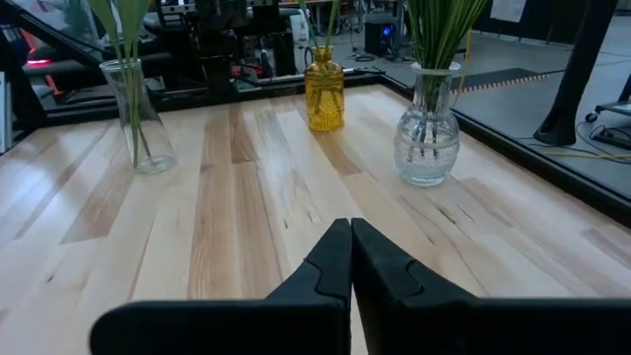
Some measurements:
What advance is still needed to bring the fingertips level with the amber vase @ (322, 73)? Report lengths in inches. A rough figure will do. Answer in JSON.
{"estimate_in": 17}
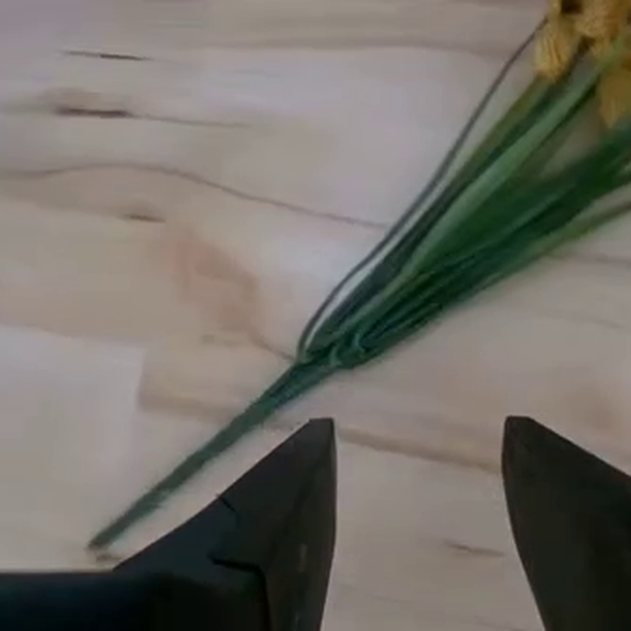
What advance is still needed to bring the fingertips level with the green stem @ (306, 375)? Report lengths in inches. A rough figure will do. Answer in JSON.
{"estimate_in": 4}
